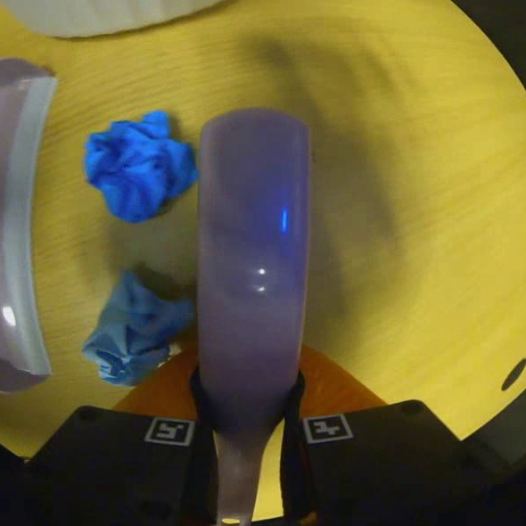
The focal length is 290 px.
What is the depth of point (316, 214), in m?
0.137
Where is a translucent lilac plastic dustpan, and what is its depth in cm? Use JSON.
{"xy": [256, 141], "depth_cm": 8.0}
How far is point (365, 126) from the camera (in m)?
0.137
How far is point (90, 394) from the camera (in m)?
0.137
